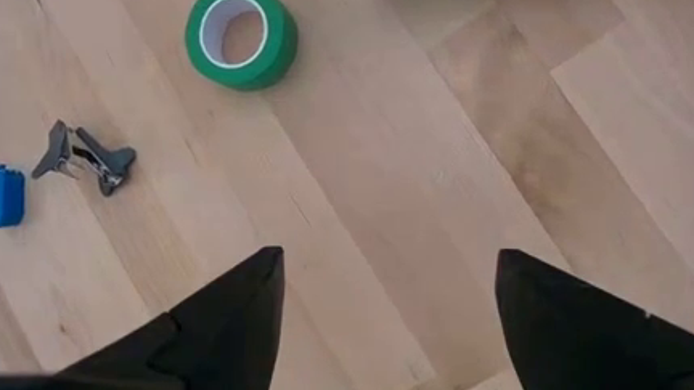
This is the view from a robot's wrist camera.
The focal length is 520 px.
I want to know how far the spot at x=8, y=127 is from the camera. (Unit: millimeters) -> 362
What's the distance from my viewpoint to the spot at x=378, y=233? (Unit: millimeters) -> 304
What distance is the spot at x=661, y=154 from the camera at? (Unit: millimeters) -> 268
Would you say the spot at x=648, y=371 sits under 100 millimetres away from the camera? True or false? -> True
Quick one: the spot at x=28, y=231 nearer the lens than the spot at x=437, y=308? True or false? -> False
Report the depth value at the spot at x=651, y=344. (Unit: millimeters) -> 66
